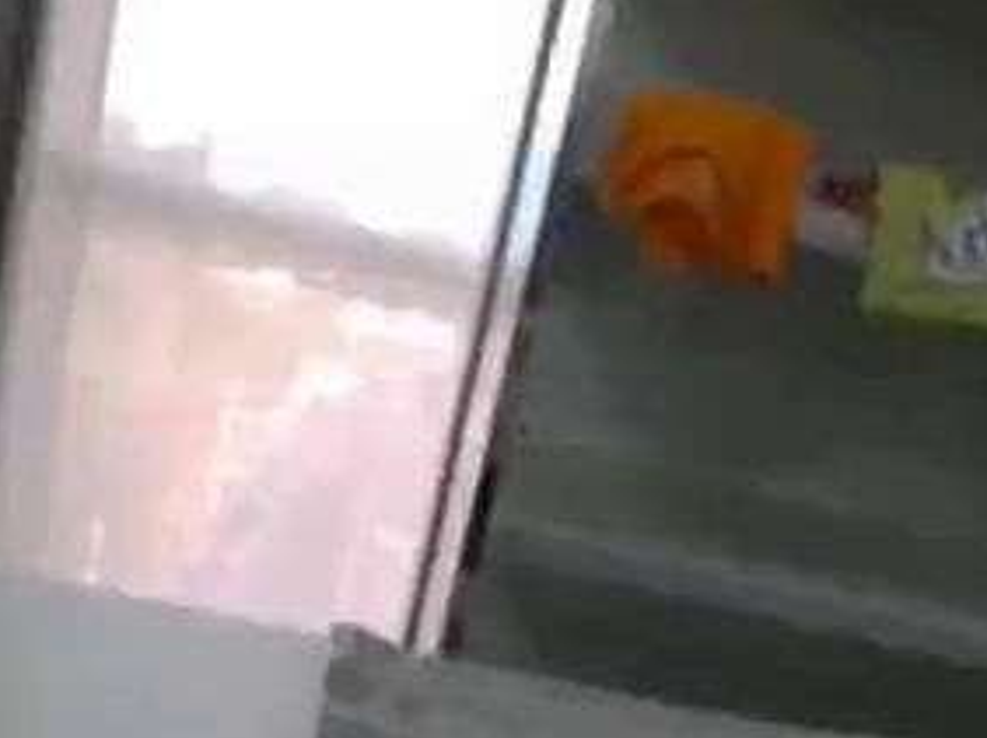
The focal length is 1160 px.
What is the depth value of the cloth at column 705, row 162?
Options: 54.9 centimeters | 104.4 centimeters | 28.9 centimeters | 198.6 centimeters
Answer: 104.4 centimeters
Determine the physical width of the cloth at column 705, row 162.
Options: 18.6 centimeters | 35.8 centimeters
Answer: 18.6 centimeters
